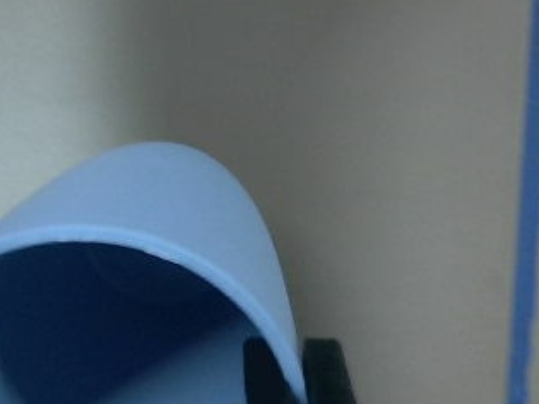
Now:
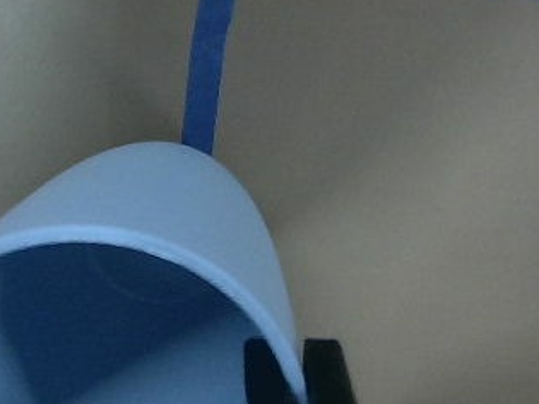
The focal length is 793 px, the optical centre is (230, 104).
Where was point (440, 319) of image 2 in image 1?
out of view
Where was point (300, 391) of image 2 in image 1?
on the gripper
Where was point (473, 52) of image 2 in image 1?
out of view
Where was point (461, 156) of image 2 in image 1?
out of view
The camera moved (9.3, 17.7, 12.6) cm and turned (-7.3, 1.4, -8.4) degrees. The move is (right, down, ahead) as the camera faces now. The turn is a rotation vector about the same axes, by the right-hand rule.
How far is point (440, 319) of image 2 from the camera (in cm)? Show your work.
In image 1: out of view, so can't triangulate
Depth ≈ 26.4 cm
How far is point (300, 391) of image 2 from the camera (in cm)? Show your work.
In image 1: it moves with the camera, so can't triangulate
Depth ≈ 13.3 cm
